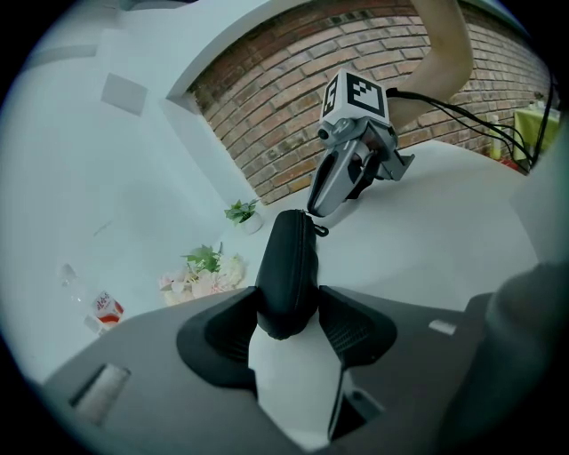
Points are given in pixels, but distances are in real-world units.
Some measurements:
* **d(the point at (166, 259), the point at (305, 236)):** 50.8 centimetres
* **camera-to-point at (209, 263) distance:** 21.1 centimetres
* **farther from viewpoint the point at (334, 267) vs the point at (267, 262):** the point at (334, 267)
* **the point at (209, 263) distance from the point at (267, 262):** 15.9 centimetres
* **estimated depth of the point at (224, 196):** 51.7 centimetres
